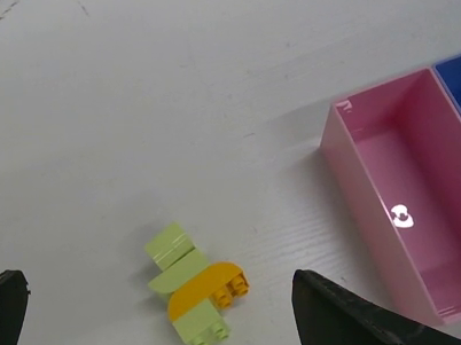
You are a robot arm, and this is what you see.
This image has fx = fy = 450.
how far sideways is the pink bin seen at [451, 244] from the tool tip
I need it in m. Right by 0.220 m.
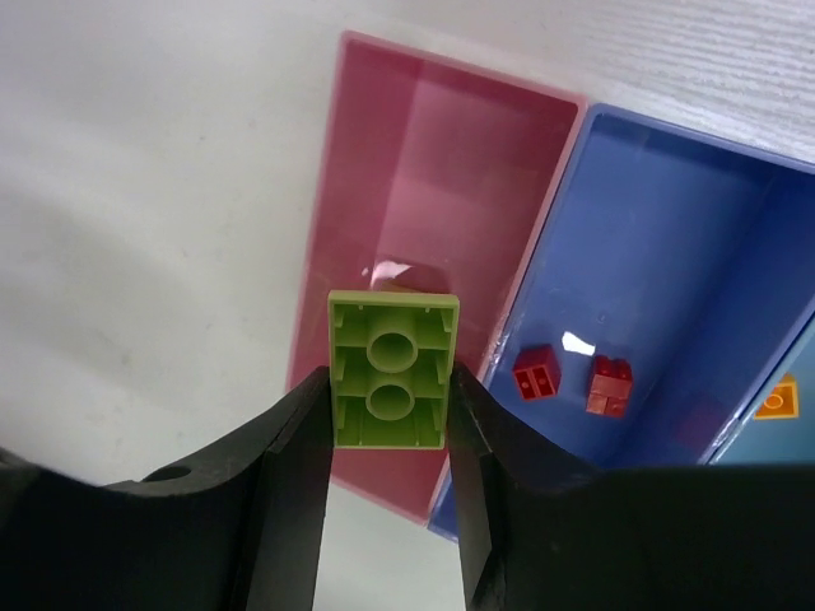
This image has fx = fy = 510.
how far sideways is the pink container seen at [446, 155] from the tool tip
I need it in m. Right by 0.021 m.
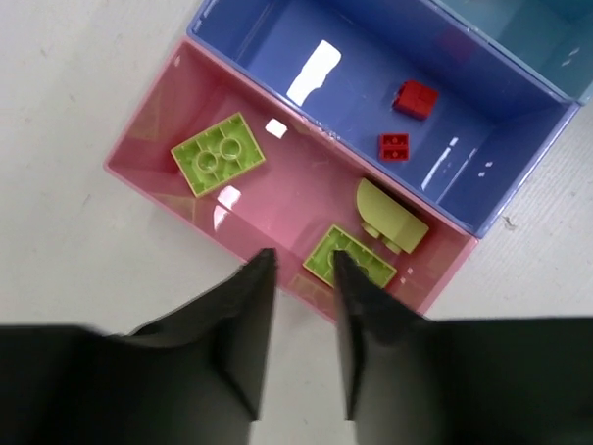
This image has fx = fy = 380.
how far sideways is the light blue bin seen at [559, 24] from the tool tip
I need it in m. Right by 0.154 m.
